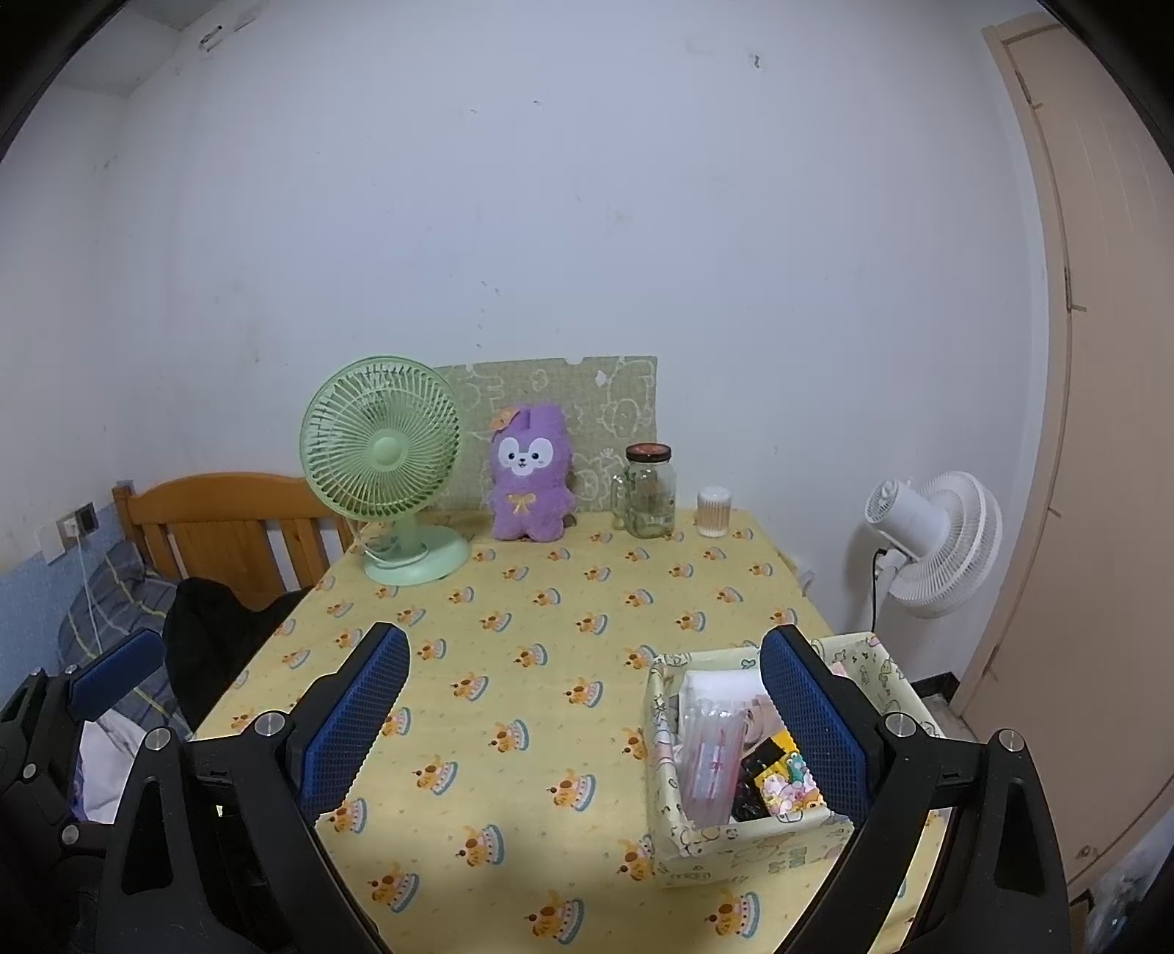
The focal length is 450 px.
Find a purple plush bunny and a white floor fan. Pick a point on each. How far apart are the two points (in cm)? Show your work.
Purple plush bunny: at (532, 498), depth ≈ 70.1 cm
White floor fan: at (943, 528), depth ≈ 61.4 cm
Difference in the image plane ≈ 72.0 cm
Depth difference = 70.1 - 61.4 = 8.7 cm
Distance = sqrt(difference in the image plane^2 + depth difference^2) = sqrt(72.0^2 + 8.7^2) = 72.5 cm
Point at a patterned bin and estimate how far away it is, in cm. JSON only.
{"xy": [690, 856], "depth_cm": 17.5}
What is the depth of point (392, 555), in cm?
64.0
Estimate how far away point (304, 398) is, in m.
0.74
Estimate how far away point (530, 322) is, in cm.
70.6
